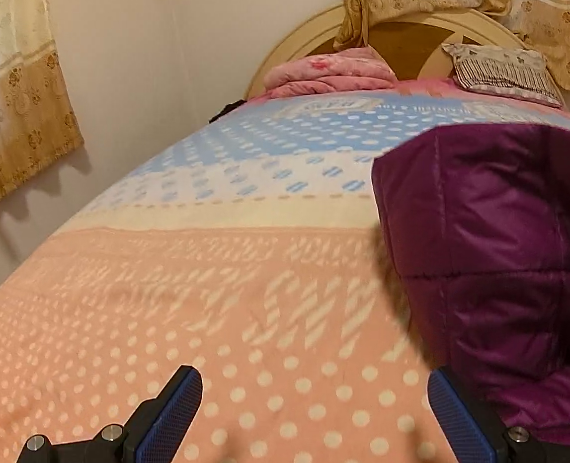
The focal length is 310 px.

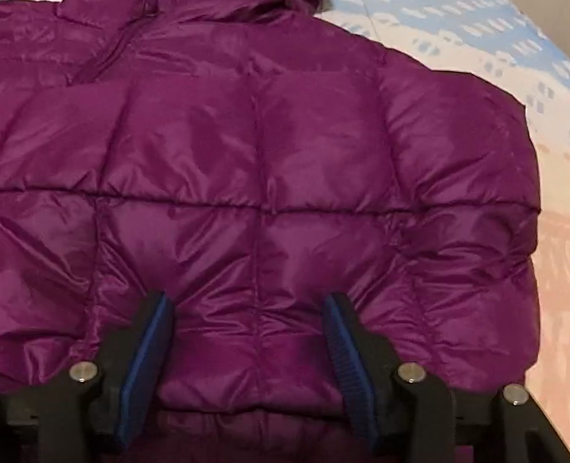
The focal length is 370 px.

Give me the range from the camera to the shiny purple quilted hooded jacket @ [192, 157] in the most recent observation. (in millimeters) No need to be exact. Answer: About 135 millimetres
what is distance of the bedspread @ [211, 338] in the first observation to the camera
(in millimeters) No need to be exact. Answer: About 204 millimetres
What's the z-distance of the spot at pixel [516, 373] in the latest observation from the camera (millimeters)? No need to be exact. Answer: About 111 millimetres
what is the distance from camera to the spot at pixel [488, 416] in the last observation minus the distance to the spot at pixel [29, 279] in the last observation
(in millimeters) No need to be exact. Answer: About -33 millimetres
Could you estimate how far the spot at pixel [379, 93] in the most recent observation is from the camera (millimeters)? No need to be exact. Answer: About 167 millimetres
